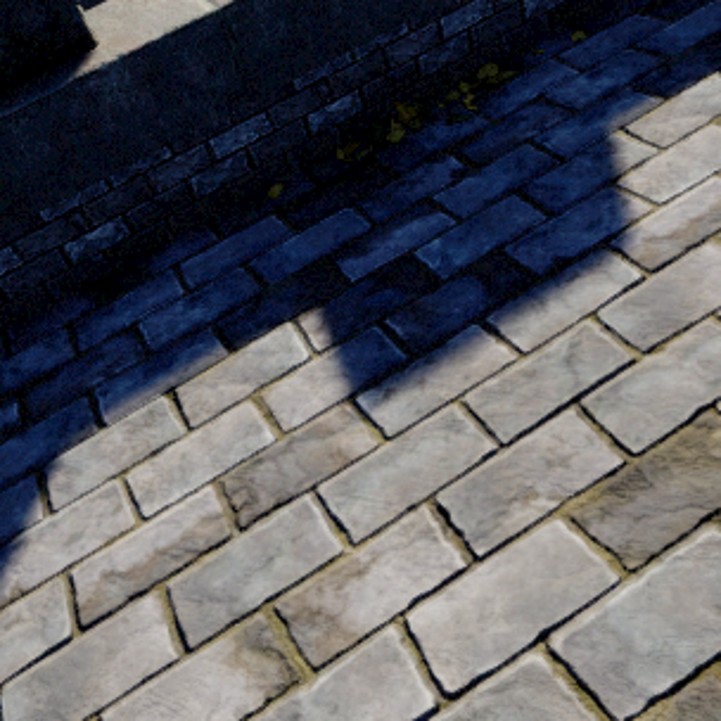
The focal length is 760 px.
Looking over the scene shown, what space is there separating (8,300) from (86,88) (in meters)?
1.22

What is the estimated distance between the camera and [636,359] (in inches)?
115

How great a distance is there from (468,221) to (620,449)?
1.35 metres

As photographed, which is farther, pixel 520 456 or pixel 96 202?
pixel 96 202

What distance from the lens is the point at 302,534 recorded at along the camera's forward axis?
2.72 m

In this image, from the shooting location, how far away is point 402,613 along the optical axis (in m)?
2.51

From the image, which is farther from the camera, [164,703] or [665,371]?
[665,371]

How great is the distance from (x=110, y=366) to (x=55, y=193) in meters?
0.93

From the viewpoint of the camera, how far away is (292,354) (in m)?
3.30

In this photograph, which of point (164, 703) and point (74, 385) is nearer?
point (164, 703)

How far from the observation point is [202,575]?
8.91 feet

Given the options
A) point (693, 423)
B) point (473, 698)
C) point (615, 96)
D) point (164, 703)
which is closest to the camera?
point (473, 698)

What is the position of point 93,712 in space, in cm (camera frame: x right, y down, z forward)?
(-86, 109, 251)

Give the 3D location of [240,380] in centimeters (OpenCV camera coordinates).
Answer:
(-53, 7, 328)

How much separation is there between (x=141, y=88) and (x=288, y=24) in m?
0.84

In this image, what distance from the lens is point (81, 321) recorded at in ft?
12.5

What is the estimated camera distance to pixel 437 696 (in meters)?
2.34

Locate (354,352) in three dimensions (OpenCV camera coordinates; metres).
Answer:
(-0.04, -0.06, 3.23)

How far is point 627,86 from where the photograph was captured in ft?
13.2

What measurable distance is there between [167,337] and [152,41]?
1.44m

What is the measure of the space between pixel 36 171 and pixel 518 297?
235 cm

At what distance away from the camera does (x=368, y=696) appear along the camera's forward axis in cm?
234

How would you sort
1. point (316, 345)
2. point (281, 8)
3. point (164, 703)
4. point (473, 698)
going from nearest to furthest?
point (473, 698), point (164, 703), point (316, 345), point (281, 8)
